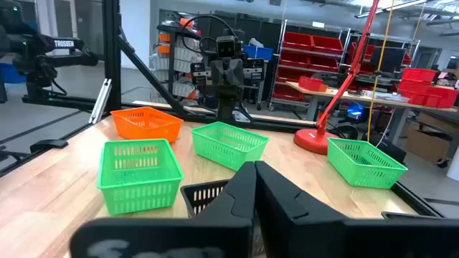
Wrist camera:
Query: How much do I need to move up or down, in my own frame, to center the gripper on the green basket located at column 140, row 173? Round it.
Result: down 7 inches
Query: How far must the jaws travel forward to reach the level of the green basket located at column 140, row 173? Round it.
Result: approximately 11 inches
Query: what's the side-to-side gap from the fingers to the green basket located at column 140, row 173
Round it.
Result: left 7 inches
